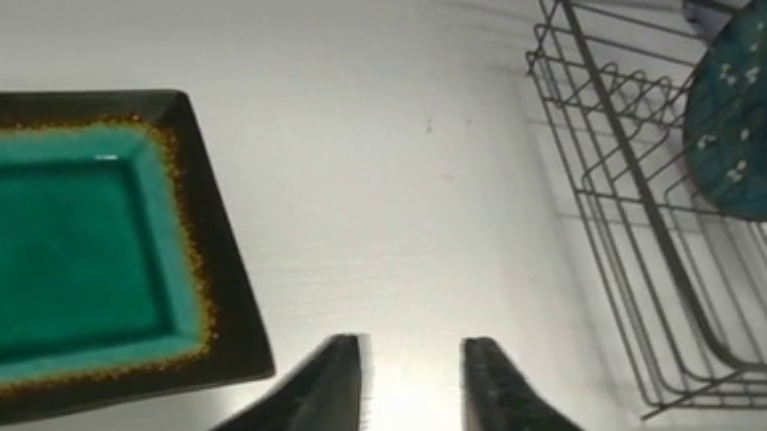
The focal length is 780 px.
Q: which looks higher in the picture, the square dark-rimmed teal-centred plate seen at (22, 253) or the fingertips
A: The square dark-rimmed teal-centred plate seen at (22, 253) is higher in the picture.
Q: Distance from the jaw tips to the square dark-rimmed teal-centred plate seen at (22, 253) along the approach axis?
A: Projected onto the approach axis, the distance from the fingertips to the square dark-rimmed teal-centred plate seen at (22, 253) comes to 0.159 meters.
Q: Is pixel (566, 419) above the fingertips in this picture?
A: No.
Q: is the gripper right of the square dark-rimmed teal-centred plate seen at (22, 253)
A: yes
